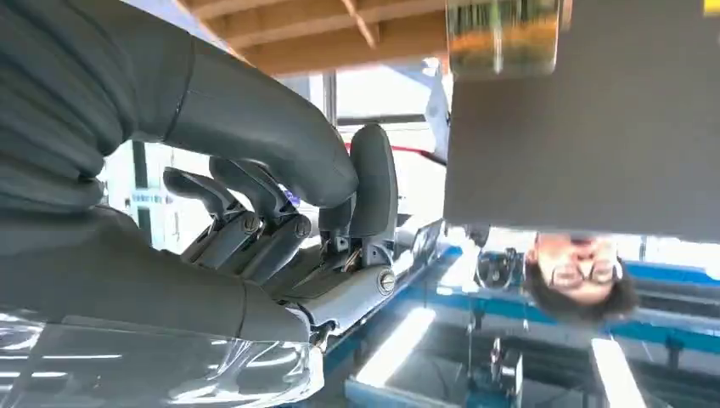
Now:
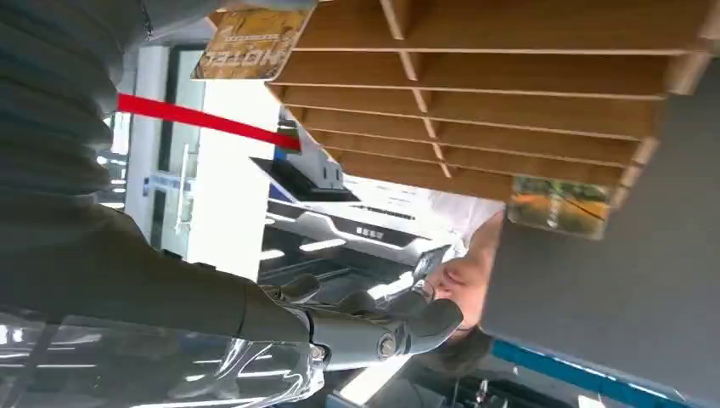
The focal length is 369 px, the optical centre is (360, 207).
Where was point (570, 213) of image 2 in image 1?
[515, 41]
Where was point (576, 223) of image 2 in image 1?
[523, 53]
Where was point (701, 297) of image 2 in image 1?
[688, 130]
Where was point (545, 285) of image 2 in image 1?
[509, 158]
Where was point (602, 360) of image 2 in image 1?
[586, 227]
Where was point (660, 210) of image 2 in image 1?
[628, 46]
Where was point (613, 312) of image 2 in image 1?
[590, 170]
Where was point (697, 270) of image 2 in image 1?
[679, 102]
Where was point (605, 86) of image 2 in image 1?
out of view
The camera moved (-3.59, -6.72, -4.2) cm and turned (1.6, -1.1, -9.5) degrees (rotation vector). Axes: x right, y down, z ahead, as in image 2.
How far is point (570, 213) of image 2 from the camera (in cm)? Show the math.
Match in image 1: (515, 41)
Lens distortion: small
Corrected for the turn = (515, 41) rotated by (-1.6, 1.1, 9.5) degrees = (546, 80)
Disparity in y = 80 - 213 = -133 px
Pixels from centre = 80 - 207 = -127 px
Depth = (focal length * move down - pixels from centre * move ahead) / disparity = (369 * (-6.72) - (-127) * (-4.2)) / (-133) = (-2479.68 - 533.4) / (-133) = -3013.08 / (-133) = 22.7 cm
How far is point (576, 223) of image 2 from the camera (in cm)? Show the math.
Match in image 1: (523, 53)
Lens distortion: small
Corrected for the turn = (523, 53) rotated by (-1.6, 1.1, 9.5) degrees = (552, 93)
Disparity in y = 93 - 223 = -130 px
Pixels from centre = 93 - 207 = -114 px
Depth = (focal length * move down - pixels from centre * move ahead) / disparity = (369 * (-6.72) - (-114) * (-4.2)) / (-130) = (-2479.68 - 478.8) / (-130) = -2958.48 / (-130) = 22.8 cm
